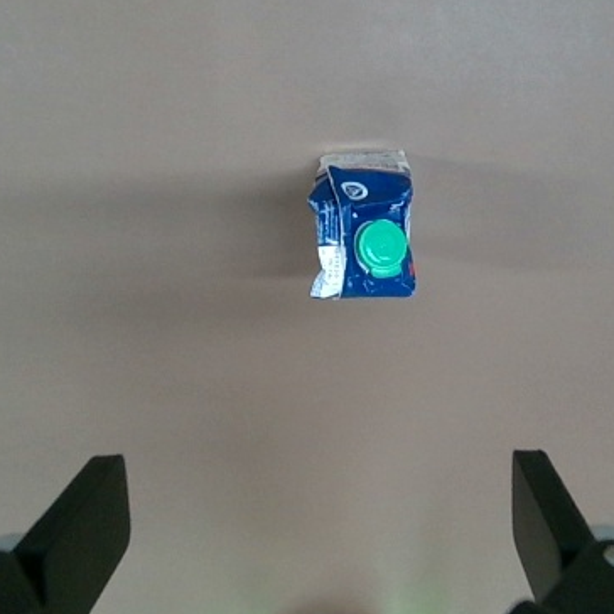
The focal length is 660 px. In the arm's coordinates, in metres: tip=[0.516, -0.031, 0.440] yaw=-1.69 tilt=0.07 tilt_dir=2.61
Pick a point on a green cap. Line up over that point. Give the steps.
Green cap: pixel (380, 240)
Spot straight below the gripper: (353, 251)
Offset right in the image ~ 0.017 m
Offset up in the image ~ 0.007 m
Image right, in the arm's axes = (cos(yaw), sin(yaw)) = (cos(-1.69), sin(-1.69)) = (-0.119, -0.993)
Image up, in the arm's axes = (-sin(yaw), cos(yaw)) = (0.993, -0.119)
Move = offset right * image right + offset up * image up = 0.017 * (-0.119, -0.993) + 0.007 * (0.993, -0.119) = (0.005, -0.018) m
New position = tip + move = (0.516, -0.031) + (0.005, -0.018) = (0.521, -0.049) m
Length of the move = sqrt(0.005**2 + (-0.018)**2) = 0.019 m
Already lined up (within 0.02 m)? 0.019 < 0.02, so yes
